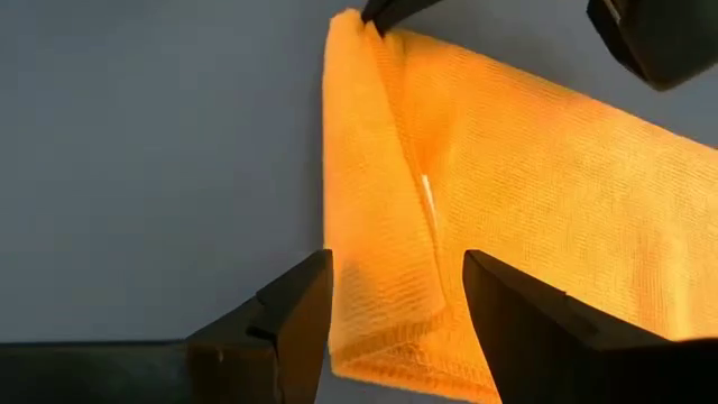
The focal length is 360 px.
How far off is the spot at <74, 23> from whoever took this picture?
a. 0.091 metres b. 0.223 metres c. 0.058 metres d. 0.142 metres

d.

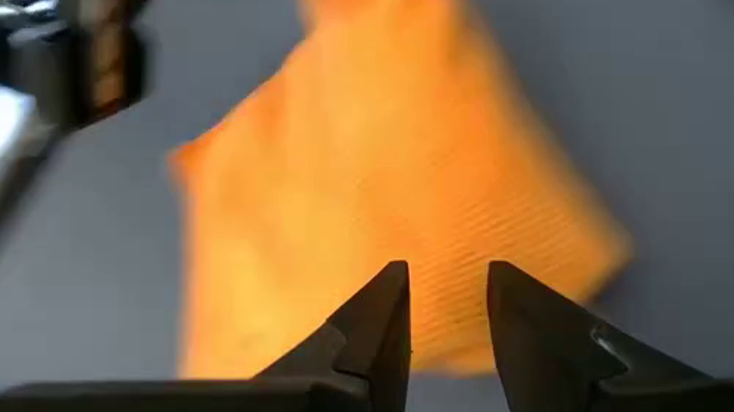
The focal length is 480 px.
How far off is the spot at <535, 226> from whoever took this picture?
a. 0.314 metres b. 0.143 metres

b.

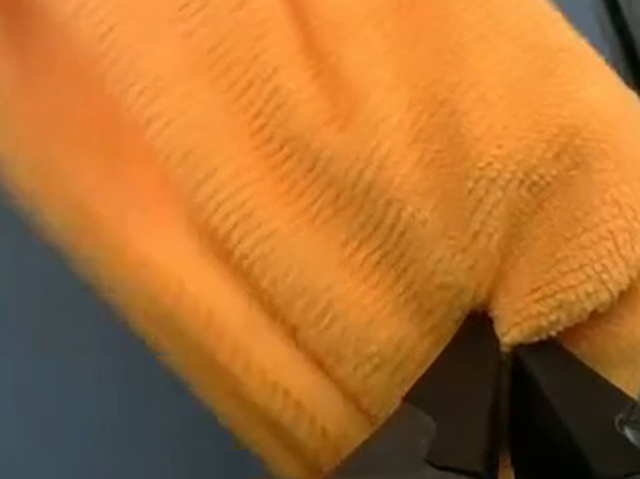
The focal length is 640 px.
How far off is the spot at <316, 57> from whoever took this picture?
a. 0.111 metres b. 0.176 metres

a.

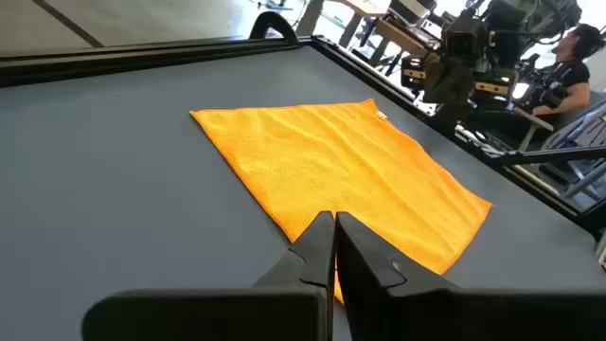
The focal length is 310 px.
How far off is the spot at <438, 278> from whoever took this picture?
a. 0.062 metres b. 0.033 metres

a.

